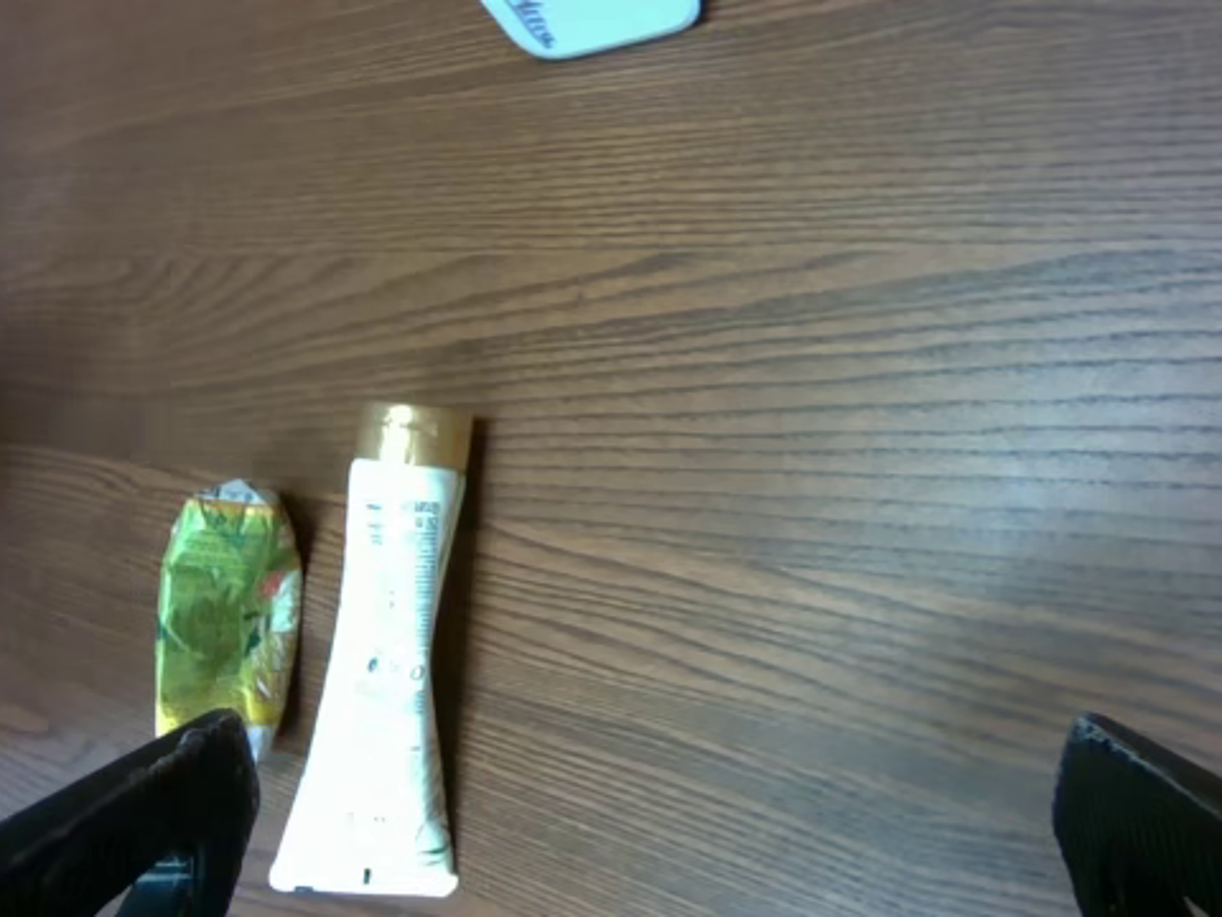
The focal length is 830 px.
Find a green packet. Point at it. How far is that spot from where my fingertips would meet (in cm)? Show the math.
Where the fingertips would meet: pixel (650, 758), depth ~ 9.5 cm
Green packet: pixel (232, 569), depth ~ 37.6 cm
Ahead = object depth - fingertip depth = 37.6 - 9.5 = 28.1 cm
Right of the fingertips ~ -19.2 cm
Down from the fingertips ~ 1.8 cm
Straight-line distance = sqrt(ahead**2 + right**2 + down**2) = sqrt(28.1**2 + (-19.2)**2 + 1.8**2) = 34.1 cm
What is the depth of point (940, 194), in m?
0.297
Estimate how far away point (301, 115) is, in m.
0.449
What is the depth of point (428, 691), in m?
0.338
